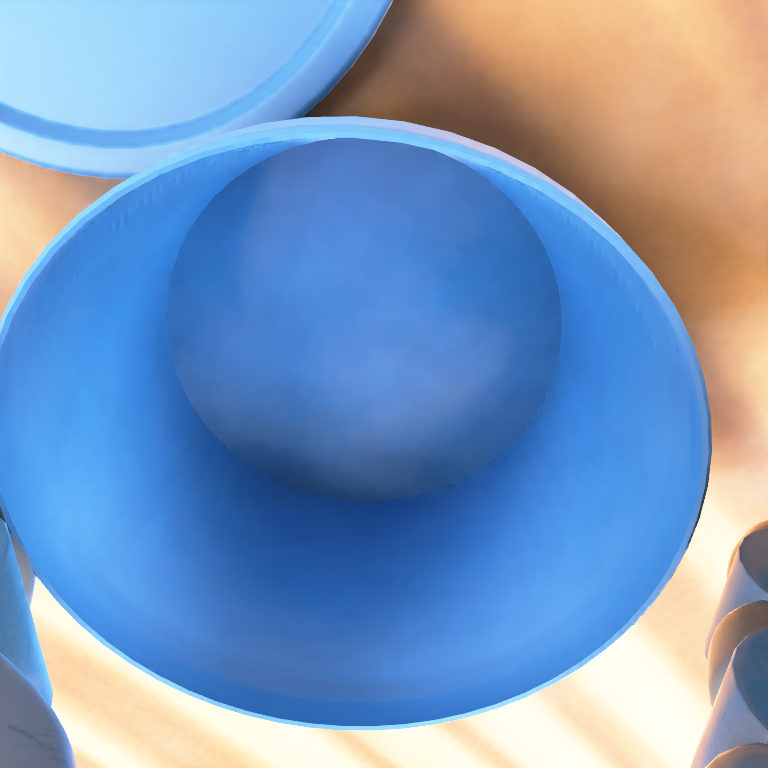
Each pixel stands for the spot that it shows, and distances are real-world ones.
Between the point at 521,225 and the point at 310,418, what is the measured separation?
5.4 cm

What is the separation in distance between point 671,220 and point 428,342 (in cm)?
4.6

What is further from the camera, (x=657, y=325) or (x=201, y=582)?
(x=201, y=582)

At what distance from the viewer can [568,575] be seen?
0.11 meters

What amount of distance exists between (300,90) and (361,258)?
29mm

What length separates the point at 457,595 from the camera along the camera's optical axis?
0.12 meters

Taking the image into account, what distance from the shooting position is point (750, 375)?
0.13m

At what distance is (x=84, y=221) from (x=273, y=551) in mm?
76

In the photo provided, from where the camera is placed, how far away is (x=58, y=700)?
0.18 m

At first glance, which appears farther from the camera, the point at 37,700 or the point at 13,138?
the point at 13,138

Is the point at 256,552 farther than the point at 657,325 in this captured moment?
Yes

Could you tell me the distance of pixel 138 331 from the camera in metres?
0.12

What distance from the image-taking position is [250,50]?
0.327ft

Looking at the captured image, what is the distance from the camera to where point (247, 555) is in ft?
0.41

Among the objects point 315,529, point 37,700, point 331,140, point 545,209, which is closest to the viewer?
point 37,700

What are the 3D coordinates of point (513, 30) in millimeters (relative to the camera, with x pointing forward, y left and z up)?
(104, -20, 53)

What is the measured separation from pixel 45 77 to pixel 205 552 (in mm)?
79

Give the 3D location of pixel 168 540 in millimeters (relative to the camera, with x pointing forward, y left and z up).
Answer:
(116, 36, -26)

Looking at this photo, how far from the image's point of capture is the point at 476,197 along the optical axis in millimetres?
114

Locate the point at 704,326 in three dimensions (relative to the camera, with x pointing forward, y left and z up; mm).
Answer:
(126, -59, 11)

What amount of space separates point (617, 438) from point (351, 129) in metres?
0.06

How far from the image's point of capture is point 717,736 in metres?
0.09

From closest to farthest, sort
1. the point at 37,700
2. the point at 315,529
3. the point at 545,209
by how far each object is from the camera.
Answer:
the point at 37,700
the point at 545,209
the point at 315,529
